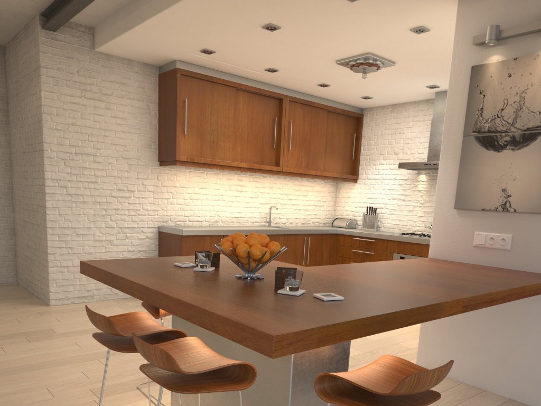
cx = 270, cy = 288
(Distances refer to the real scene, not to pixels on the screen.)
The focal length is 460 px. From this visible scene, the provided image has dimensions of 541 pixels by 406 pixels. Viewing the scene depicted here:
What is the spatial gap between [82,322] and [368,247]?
406cm

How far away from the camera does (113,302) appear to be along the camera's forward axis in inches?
220

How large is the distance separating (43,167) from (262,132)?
277 cm

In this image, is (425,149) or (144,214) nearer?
(144,214)

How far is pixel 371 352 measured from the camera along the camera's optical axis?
4.17 metres

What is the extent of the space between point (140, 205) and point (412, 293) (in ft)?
14.3

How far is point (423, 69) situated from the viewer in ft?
16.8

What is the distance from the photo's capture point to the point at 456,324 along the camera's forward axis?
3560 mm

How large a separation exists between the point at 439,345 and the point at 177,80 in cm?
402

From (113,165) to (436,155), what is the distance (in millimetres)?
4134

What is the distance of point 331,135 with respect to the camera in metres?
7.07

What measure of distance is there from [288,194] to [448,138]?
3.90 meters

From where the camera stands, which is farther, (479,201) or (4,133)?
(4,133)

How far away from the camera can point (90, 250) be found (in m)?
5.39

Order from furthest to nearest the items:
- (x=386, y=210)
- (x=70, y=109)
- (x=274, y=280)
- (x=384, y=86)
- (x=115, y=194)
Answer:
(x=386, y=210) > (x=384, y=86) > (x=115, y=194) > (x=70, y=109) > (x=274, y=280)

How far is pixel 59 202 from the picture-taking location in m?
5.08

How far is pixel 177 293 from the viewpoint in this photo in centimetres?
186

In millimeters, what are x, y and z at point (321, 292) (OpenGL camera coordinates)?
(227, -14, -2048)

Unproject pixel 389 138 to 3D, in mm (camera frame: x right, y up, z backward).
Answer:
(1812, 2292, -7035)

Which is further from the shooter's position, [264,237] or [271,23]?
[271,23]

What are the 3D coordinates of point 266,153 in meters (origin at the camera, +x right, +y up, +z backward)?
(-0.06, 1.86, -6.32)

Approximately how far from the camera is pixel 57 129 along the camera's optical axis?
194 inches

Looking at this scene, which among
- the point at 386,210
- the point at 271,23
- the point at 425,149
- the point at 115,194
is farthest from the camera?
the point at 386,210
